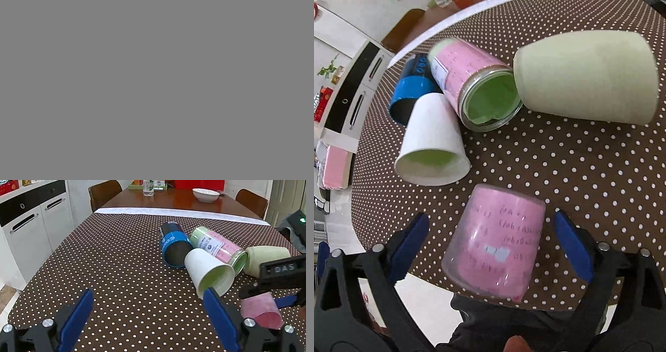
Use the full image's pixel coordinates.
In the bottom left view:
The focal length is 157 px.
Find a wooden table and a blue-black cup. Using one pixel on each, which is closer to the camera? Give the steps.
Wooden table: at (171, 200), depth ≈ 82.4 cm
Blue-black cup: at (174, 243), depth ≈ 30.6 cm
Depths: 30.6 < 82.4
Answer: blue-black cup
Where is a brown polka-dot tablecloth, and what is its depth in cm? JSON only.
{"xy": [120, 281], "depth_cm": 29.6}
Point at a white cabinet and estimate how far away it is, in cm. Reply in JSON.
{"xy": [29, 215], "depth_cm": 93.3}
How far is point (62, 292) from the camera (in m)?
0.26
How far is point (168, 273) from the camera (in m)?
0.32
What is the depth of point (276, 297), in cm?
23.6
